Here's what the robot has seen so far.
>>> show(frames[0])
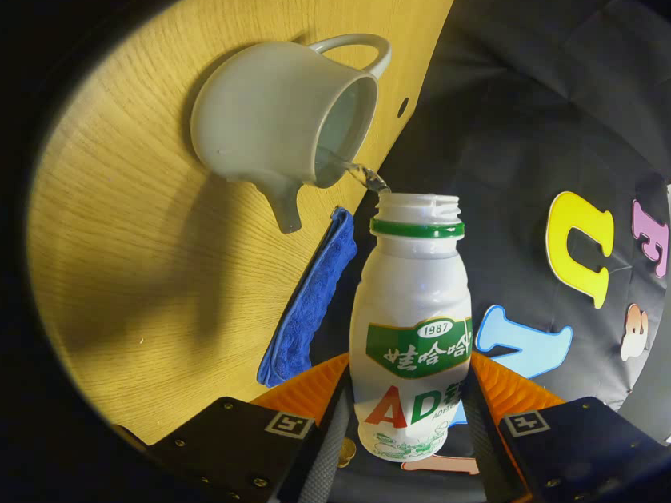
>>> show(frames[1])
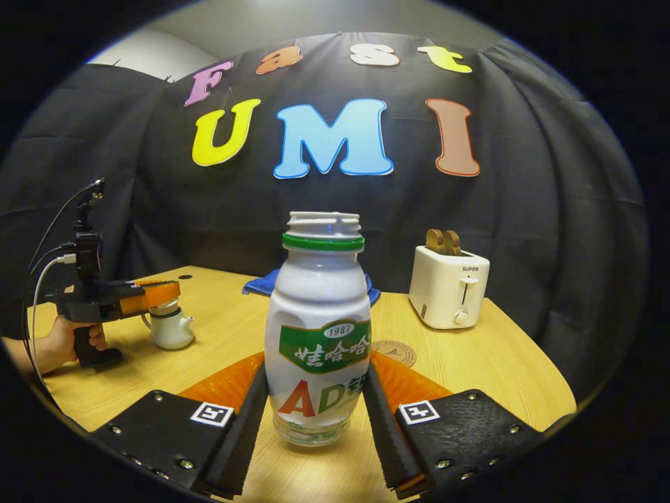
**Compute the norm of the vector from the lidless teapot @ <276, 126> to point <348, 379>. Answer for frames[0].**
0.124 meters

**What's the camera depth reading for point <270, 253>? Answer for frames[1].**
0.669 meters

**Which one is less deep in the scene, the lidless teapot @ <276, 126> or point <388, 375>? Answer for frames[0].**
the lidless teapot @ <276, 126>

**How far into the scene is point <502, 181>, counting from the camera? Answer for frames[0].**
0.449 meters

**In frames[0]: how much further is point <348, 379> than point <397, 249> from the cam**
0.022 meters

